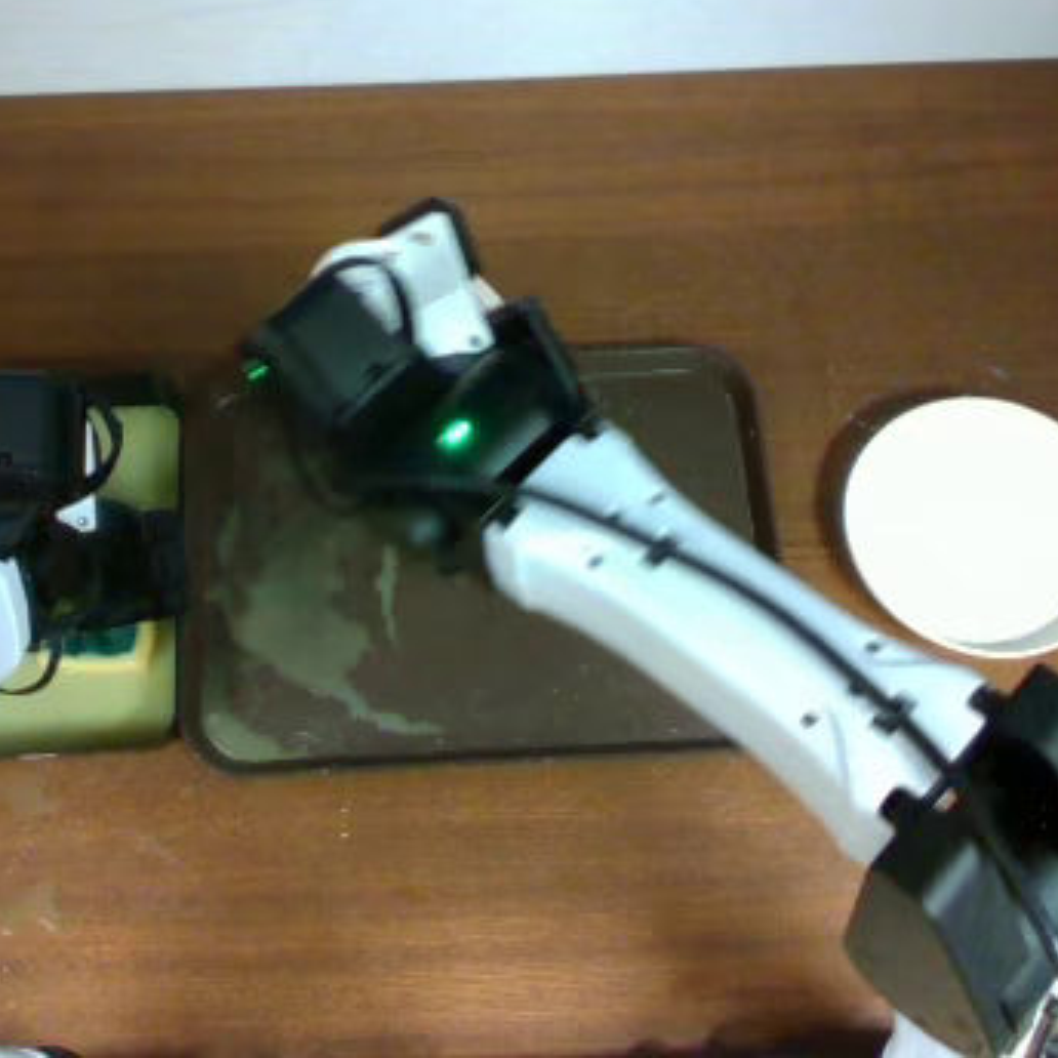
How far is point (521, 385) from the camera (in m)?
0.55
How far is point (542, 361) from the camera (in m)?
0.68
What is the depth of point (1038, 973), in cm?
46.9
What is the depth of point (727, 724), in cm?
50.1
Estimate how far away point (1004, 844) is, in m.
0.48
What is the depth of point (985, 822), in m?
0.49
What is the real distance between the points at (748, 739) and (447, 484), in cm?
14.4
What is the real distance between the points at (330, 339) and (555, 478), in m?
0.12
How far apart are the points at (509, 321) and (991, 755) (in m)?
0.30
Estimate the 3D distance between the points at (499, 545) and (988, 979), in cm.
21.7
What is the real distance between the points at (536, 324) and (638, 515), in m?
0.19
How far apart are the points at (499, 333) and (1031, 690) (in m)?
0.32
